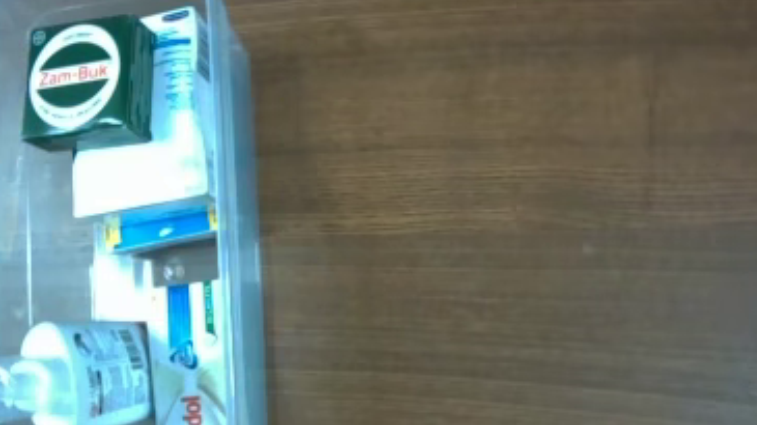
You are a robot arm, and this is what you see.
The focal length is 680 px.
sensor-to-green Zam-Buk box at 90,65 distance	13.5 inches
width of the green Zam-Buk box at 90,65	2.6 inches
